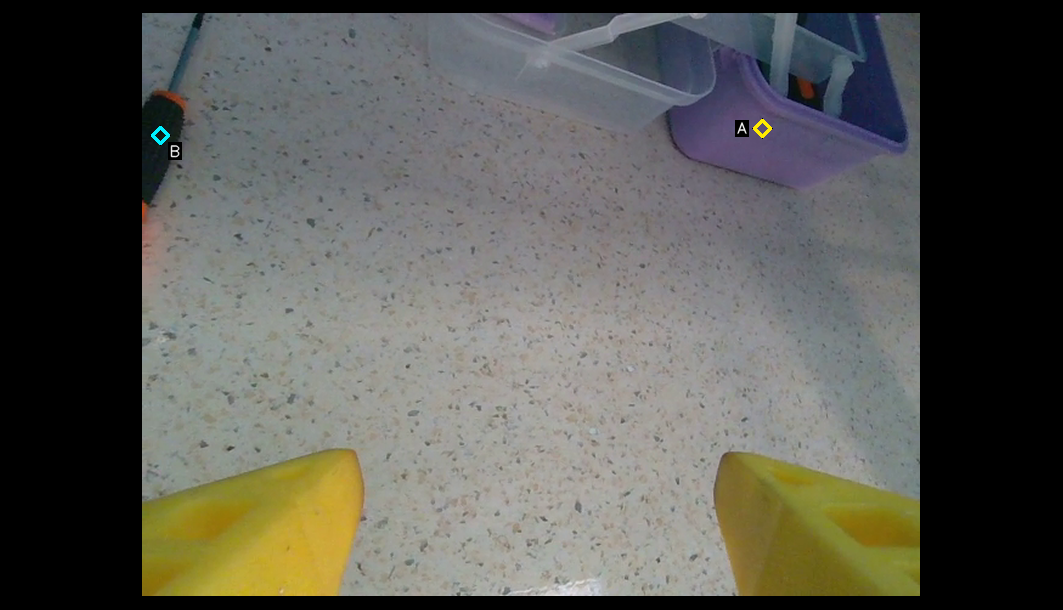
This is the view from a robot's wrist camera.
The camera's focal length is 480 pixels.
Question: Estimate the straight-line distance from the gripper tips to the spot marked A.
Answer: 10.6 inches

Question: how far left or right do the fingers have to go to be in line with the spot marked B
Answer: 5.6 inches left

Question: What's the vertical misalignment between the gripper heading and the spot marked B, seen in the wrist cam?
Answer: 2.0 inches up

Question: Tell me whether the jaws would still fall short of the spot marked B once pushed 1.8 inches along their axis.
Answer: yes

